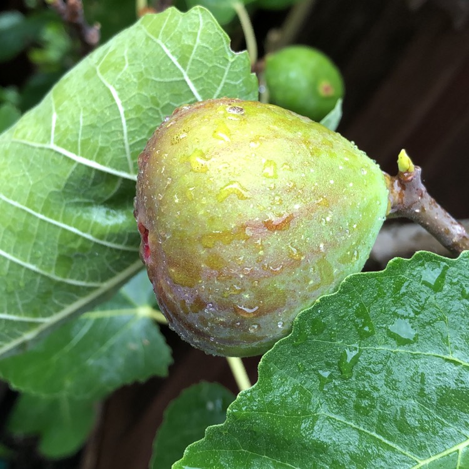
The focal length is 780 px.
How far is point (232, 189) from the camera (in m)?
0.140
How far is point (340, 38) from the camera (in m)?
0.336
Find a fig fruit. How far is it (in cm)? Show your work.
Location: (251, 220)
Edges: (171, 325), (321, 126)
Size in pixels = √((321 - 171)² + (325 - 126)²) = 249 px
True size ≈ 4.6 cm
Distance = focal length · true size / size in pixels = 780 · 4.6 / 249 = 14.4 cm
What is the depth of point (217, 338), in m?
0.152
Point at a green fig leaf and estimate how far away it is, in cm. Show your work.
Location: (53, 423)
Edges: (9, 416), (91, 428)
Size in pixels = √((91 - 9)² + (428 - 416)²) = 83 px
True size ≈ 4.0 cm
Distance = focal length · true size / size in pixels = 780 · 4.0 / 83 = 37.6 cm
